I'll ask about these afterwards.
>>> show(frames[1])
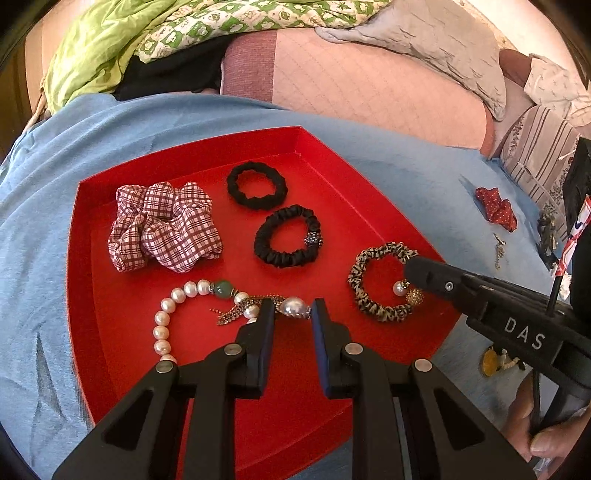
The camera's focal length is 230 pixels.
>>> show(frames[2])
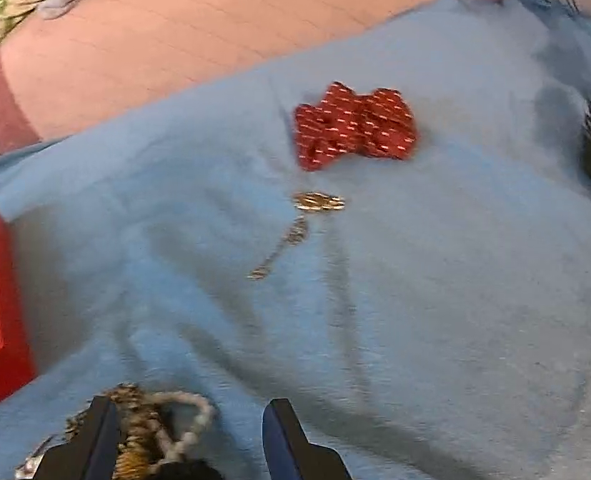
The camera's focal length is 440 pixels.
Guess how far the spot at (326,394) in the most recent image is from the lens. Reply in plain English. Estimated at 19.1 cm.
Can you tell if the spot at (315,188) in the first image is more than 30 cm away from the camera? No.
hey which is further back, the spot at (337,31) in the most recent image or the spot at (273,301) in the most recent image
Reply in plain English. The spot at (337,31) in the most recent image is further away.
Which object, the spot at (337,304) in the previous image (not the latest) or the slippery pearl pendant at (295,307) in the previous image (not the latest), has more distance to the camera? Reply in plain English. The spot at (337,304) in the previous image (not the latest) is farther.
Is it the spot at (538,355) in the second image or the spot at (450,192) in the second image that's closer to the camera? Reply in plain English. Pretty sure it's the spot at (538,355) in the second image.
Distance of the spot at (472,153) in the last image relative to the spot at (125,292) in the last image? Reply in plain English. That's roughly 25.7 cm.
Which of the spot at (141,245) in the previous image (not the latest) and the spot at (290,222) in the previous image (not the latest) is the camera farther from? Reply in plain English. Probably the spot at (290,222) in the previous image (not the latest).
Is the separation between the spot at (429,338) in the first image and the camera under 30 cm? Yes.
